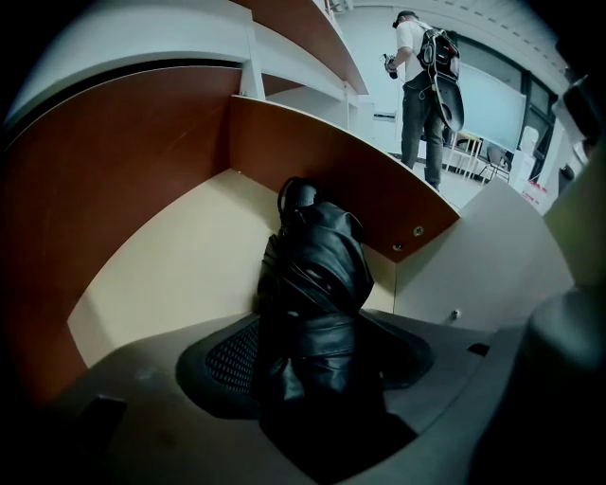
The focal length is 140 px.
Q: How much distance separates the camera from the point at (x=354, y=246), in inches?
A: Approximately 4.0 inches.
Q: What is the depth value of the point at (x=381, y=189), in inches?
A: Approximately 4.8 inches.
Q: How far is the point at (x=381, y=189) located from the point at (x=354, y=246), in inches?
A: Approximately 2.6 inches.
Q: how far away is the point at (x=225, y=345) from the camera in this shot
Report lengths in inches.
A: Approximately 2.5 inches.
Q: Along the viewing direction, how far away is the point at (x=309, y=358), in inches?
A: Approximately 3.1 inches.
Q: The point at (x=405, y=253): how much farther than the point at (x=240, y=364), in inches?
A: Approximately 3.1 inches.
